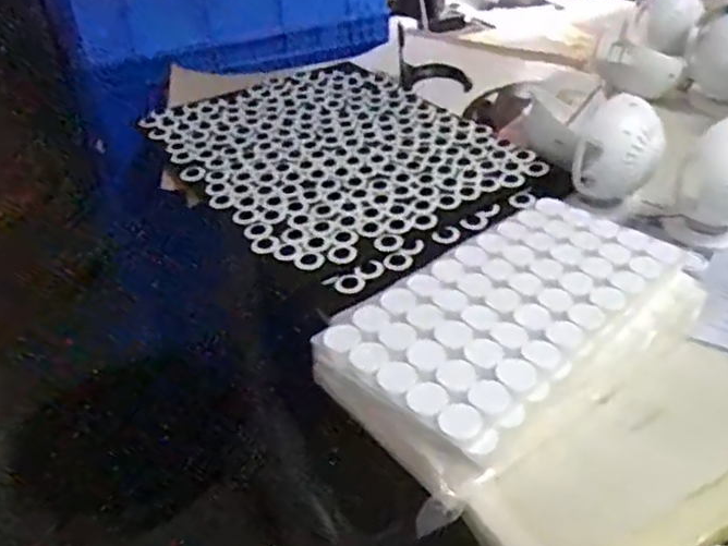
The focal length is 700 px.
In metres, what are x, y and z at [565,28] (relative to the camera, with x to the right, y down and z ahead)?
(0.420, -0.510, 1.445)

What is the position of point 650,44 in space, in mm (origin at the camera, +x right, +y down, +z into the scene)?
(439, -352, 1053)

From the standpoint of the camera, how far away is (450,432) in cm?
47.6

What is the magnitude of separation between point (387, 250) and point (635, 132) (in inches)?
11.27

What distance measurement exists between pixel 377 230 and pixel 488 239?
143 mm

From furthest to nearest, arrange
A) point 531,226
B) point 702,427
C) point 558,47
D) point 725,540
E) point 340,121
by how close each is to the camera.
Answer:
point 558,47 → point 340,121 → point 531,226 → point 702,427 → point 725,540

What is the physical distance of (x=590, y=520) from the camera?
1.542ft

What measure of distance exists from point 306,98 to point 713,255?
0.57m

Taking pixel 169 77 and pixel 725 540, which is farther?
pixel 169 77

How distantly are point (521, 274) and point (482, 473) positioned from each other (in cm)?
19.6

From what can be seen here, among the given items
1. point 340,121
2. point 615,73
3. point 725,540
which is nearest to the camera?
point 725,540

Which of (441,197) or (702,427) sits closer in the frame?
(702,427)

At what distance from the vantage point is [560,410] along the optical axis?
1.744 feet

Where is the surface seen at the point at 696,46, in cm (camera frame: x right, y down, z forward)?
(48.2, -32.9, 98.9)

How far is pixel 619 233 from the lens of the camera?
64.0 cm

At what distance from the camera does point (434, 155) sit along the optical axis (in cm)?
85.5

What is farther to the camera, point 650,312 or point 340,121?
point 340,121

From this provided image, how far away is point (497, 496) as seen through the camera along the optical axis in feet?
1.58

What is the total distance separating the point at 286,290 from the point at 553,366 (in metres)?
0.29

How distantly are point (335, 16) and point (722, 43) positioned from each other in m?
0.59

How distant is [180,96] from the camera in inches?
42.40

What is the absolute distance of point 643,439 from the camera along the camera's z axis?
0.52 m

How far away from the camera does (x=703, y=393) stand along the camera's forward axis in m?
0.55
